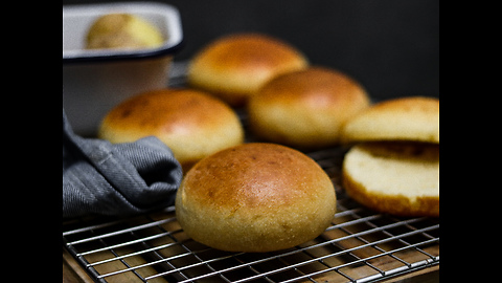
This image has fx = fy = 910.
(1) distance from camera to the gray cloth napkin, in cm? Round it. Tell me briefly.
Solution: About 64 cm.
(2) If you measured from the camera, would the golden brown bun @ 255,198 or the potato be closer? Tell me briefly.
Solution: The golden brown bun.
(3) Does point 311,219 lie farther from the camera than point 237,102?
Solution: Nope
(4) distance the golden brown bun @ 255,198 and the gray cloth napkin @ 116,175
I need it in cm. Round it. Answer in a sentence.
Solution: It comes to 11 cm.
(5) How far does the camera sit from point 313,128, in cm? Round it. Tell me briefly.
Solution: 77 cm from the camera.
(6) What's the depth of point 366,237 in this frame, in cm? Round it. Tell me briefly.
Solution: About 63 cm from the camera.
